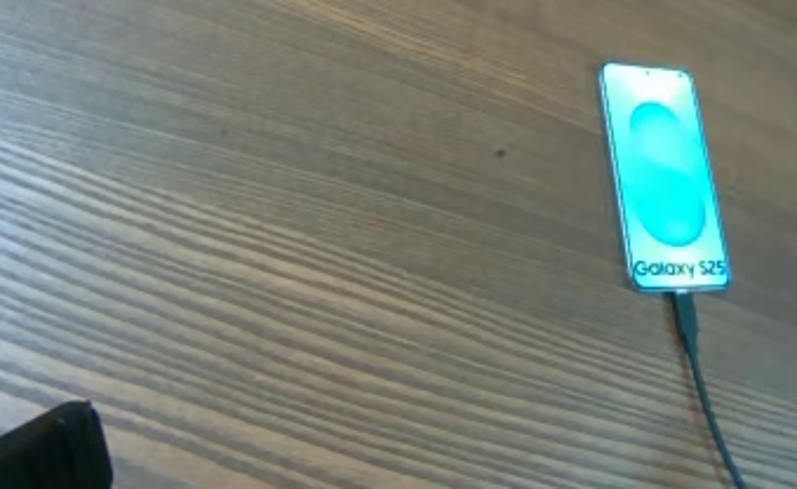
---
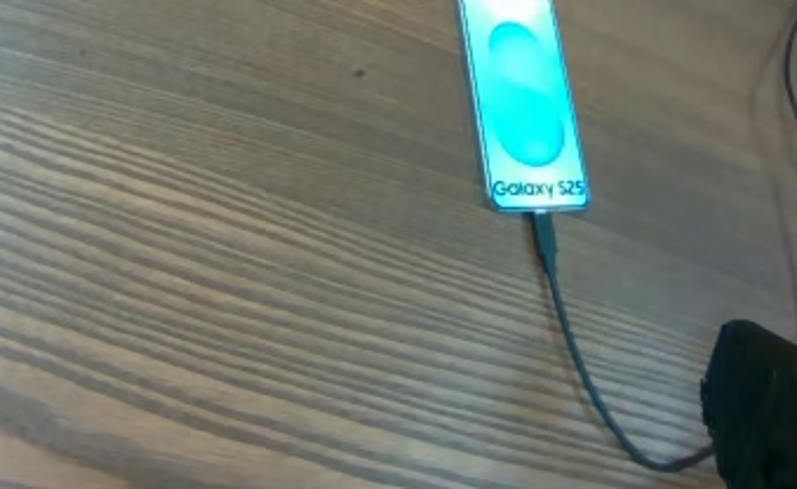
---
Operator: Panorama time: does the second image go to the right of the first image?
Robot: yes
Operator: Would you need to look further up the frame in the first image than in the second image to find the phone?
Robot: no
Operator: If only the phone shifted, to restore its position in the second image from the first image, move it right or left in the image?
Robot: left
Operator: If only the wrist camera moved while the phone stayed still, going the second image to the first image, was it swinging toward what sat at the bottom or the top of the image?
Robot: the top
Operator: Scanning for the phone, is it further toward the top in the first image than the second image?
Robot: no
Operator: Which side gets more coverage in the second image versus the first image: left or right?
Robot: right
